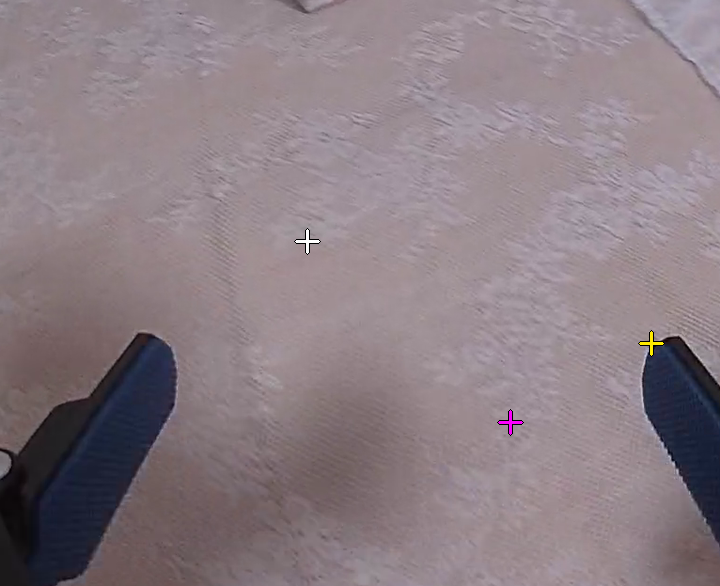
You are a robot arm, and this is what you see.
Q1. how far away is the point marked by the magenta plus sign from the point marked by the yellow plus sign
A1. The distance is about 2.8 inches.

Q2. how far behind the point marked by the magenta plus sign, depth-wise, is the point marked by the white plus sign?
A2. About 1.4 inches further away.

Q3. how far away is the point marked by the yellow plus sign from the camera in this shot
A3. I'd say 9.0 inches.

